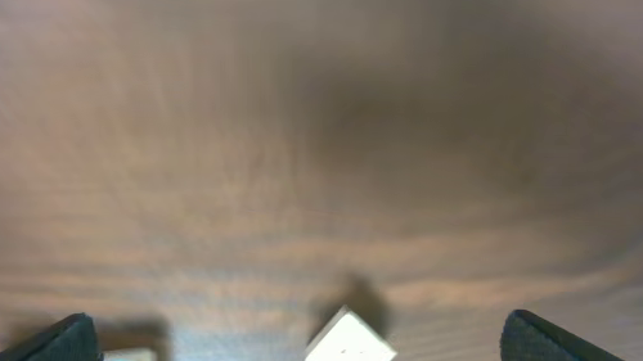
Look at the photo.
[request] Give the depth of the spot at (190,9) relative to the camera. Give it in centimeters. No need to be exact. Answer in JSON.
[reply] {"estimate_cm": 27}
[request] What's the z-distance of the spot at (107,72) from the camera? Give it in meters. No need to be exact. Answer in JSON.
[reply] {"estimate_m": 0.26}
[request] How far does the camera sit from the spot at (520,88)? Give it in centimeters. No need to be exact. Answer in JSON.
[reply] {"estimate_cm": 26}
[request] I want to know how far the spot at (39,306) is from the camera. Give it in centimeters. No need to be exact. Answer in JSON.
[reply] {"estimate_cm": 22}
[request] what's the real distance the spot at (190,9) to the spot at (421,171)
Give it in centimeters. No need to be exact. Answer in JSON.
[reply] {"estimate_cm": 18}
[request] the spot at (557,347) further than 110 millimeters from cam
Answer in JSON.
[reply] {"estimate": false}
